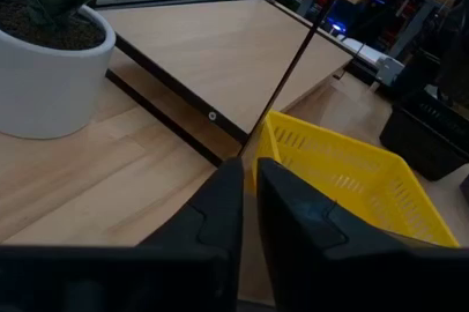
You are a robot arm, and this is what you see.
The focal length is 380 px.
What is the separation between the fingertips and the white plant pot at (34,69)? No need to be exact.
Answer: That's about 7 inches.
